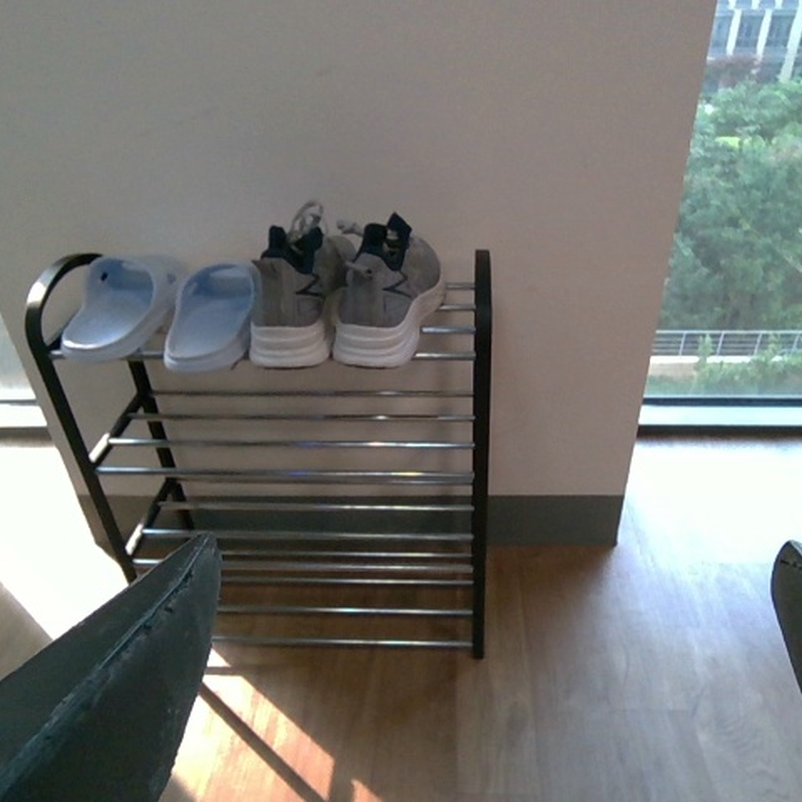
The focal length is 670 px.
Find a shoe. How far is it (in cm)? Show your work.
Position in the image: (396, 288)
Edge pixels: (371, 367), (410, 227)
Apparent span = √((410 - 371)² + (367 - 227)²) = 145 px
True span ≈ 14.8 cm
Depth = focal length × true span / apparent span = 670 × 14.8 / 145 = 68.4 cm
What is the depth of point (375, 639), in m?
0.99
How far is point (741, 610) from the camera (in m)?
1.04
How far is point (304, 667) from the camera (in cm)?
95.5
